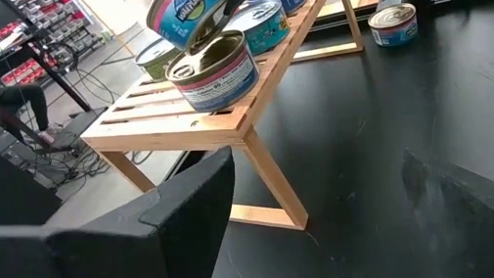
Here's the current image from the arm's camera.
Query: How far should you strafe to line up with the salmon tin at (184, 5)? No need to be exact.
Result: left by 10 centimeters
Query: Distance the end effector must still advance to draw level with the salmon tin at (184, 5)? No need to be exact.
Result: 18 centimeters
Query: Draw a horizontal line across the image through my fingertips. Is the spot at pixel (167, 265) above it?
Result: no
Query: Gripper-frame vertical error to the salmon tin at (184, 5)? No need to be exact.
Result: up by 4 centimeters
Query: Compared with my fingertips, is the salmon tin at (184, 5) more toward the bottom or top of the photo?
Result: top
